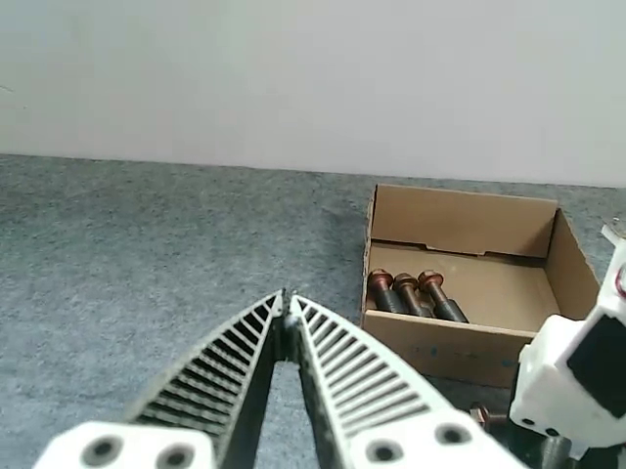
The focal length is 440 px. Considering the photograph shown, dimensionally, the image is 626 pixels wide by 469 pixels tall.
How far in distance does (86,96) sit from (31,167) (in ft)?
0.33

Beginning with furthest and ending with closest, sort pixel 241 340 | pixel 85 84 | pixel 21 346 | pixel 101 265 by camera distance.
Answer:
pixel 85 84, pixel 101 265, pixel 21 346, pixel 241 340

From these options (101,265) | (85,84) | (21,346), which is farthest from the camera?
(85,84)

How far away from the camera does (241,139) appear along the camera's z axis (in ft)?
1.60

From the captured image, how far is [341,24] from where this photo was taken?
0.42 meters

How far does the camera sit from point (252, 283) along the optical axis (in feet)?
1.16

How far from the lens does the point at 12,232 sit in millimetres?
394

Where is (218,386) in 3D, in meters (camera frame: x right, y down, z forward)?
(-0.020, 0.032, 0.092)

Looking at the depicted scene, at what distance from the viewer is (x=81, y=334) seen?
0.31 metres

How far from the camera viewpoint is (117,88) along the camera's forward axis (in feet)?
1.51

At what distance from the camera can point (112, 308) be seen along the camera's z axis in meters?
0.33

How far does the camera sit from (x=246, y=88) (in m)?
0.46

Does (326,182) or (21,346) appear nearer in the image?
(21,346)

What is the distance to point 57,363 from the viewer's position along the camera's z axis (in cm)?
28.7

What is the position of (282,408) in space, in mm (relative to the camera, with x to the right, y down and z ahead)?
(-19, 106, 267)

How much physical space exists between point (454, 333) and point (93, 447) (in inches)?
8.86

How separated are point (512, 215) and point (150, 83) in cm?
37.2

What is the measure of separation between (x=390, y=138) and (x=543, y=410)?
34.7 centimetres

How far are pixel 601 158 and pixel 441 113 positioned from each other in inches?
7.32

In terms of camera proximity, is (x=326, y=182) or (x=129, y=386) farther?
(x=326, y=182)

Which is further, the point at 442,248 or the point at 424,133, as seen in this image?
the point at 424,133

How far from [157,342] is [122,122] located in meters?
0.28

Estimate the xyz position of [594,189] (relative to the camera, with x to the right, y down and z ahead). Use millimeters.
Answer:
(314, -51, 494)
